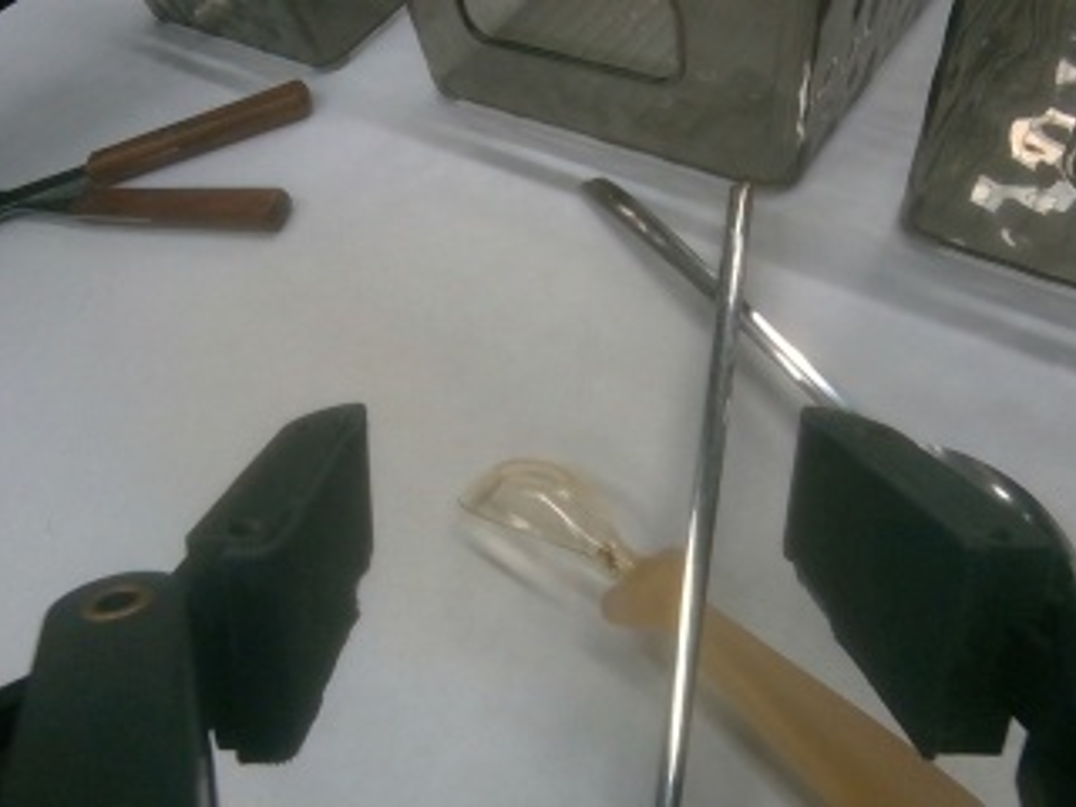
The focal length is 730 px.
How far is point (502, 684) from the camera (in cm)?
16.4
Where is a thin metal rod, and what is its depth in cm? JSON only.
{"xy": [738, 203], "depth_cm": 22.3}
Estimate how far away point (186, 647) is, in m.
0.060
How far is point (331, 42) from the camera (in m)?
0.311
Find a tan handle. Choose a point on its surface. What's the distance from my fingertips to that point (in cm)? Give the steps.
Where the fingertips would meet: at (571, 447), depth: about 11.2 cm
Tan handle: at (274, 109), depth: about 29.9 cm
Ahead = object depth - fingertip depth = 29.9 - 11.2 = 18.7 cm
Right of the fingertips: about -10.7 cm
Down from the fingertips: about -12.8 cm
Total distance = sqrt(ahead^2 + right^2 + down^2) = sqrt(18.7^2 + (-10.7)^2 + (-12.8)^2) = 25.1 cm
